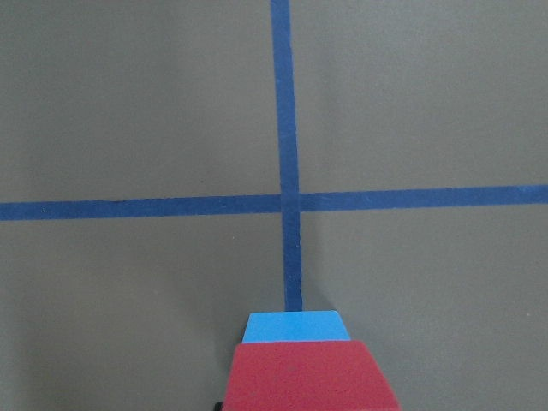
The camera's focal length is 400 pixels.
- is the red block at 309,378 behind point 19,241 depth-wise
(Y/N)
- N.
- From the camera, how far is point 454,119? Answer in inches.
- About 8 in.
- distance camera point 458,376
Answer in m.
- About 0.22 m.
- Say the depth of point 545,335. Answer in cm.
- About 21 cm.
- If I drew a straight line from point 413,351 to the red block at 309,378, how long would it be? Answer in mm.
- About 109 mm.
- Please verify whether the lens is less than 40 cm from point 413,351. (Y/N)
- Y.
